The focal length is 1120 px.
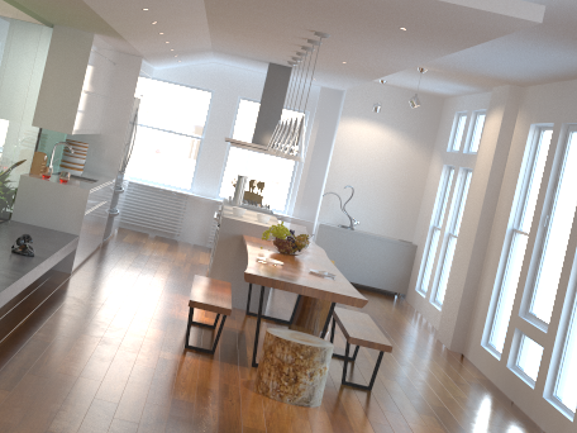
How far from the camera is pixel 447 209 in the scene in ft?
44.5

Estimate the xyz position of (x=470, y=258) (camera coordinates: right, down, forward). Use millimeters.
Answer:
(1791, 411, 11408)

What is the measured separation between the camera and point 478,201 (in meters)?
11.5

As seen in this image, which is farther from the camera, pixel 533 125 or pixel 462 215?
pixel 462 215

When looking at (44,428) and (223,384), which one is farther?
(223,384)

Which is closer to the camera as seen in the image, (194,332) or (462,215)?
(194,332)

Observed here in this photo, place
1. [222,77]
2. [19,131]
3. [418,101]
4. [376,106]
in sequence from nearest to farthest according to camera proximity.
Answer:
[19,131] < [418,101] < [376,106] < [222,77]

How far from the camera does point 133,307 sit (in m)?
9.59

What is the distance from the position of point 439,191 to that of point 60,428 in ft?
30.6

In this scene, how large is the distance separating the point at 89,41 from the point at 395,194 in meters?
6.03

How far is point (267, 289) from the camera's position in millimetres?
10890

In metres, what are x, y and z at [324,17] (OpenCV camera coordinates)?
(0.24, -1.33, 7.45)

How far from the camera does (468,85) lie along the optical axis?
12405 mm

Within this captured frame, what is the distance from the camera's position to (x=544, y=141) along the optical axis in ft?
34.7

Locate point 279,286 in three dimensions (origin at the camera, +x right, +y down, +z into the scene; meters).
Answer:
(-0.07, 0.49, 7.94)

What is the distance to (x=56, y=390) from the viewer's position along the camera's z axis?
20.8ft

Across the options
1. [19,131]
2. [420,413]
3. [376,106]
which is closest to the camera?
[420,413]

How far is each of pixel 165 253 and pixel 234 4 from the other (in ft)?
21.0

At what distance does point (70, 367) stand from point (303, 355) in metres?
1.51

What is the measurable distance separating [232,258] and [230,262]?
0.04m

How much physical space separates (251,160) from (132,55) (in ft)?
10.8

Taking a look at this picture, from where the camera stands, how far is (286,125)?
35.1ft

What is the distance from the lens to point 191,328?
9.25 meters
